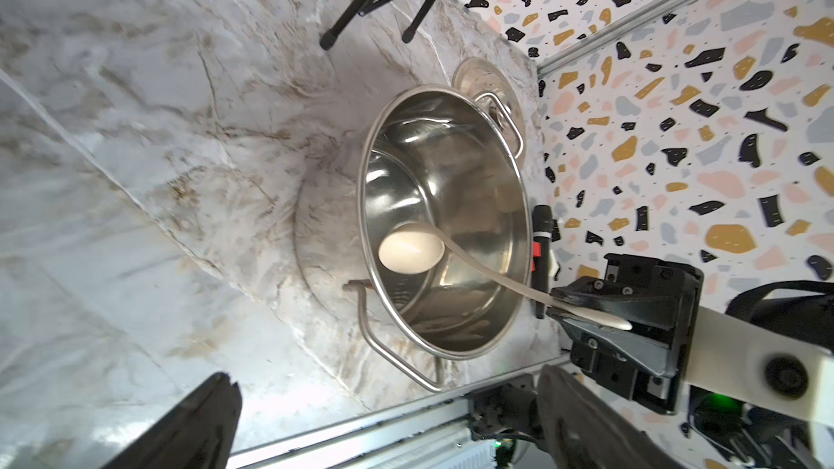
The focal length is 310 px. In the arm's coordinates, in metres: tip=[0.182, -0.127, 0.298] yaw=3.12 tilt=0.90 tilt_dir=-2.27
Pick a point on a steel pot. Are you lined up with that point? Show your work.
Steel pot: pixel (429, 168)
Spot straight below the gripper: (216, 307)
Error right in the image ≈ 0.275 m
Error up in the image ≈ 0.183 m
Image right, in the arm's axes = (cos(yaw), sin(yaw)) = (cos(3.12), sin(3.12)) = (-1.000, 0.022)
Image up, in the arm's axes = (-sin(yaw), cos(yaw)) = (-0.022, -1.000)
Move = error right × image right + error up × image up = 0.275 × (-1.000, 0.022) + 0.183 × (-0.022, -1.000) = (-0.279, -0.177) m
Goal = tip + move = (0.182, -0.127) + (-0.279, -0.177) = (-0.097, -0.304) m
Length of the move = √((-0.279)² + (-0.177)²) = 0.330 m
Lined up (within 0.02 m)? 0.330 ≥ 0.02, so no
